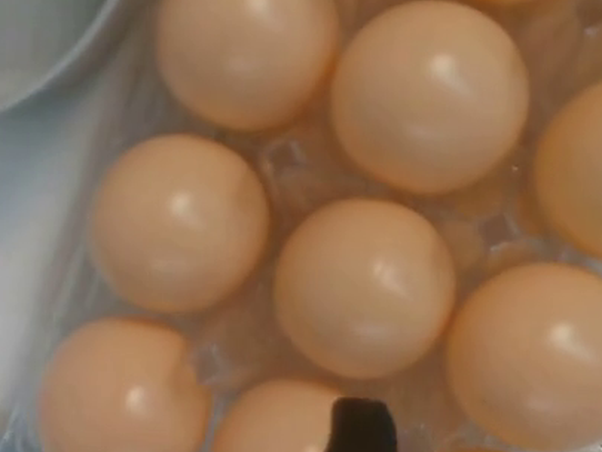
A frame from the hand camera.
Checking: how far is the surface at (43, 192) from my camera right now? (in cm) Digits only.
28.2

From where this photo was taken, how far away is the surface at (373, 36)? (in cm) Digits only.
21.2

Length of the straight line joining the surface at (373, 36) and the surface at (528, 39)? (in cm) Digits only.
3.9

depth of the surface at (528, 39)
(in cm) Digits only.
22.2

